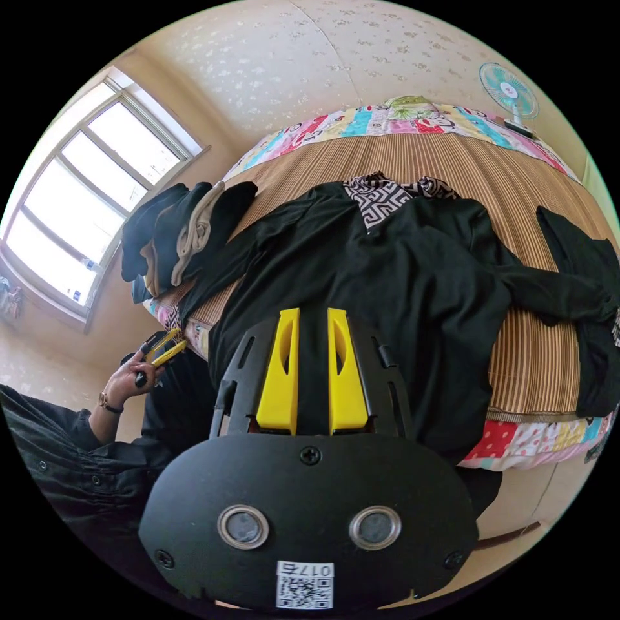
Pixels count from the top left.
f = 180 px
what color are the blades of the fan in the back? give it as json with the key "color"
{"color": "teal"}
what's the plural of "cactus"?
cacti or cactuses
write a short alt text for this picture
a fisheye view of a gripper over a dark top spread out on a bed.
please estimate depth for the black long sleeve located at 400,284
It's 20.7 centimetres away.
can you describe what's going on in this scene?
a dark long-sleeved top with a patterned collar is laid out flat on a bed with a striped mat, with more folded clothes on either side. a person on the left is holding a black and yellow device, and a gripper is in the foreground. there's a bright window on the left and a fan in the back corner.
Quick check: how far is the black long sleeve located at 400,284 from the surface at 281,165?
I get 69.4 centimetres.
